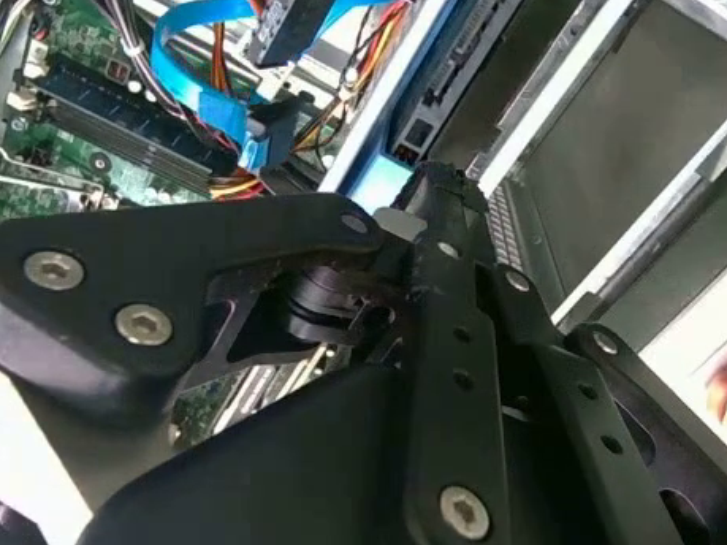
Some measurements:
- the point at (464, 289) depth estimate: 10.8 centimetres
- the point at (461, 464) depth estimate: 6.9 centimetres
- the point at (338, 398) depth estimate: 7.9 centimetres
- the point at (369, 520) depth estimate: 6.6 centimetres
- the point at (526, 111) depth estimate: 16.7 centimetres
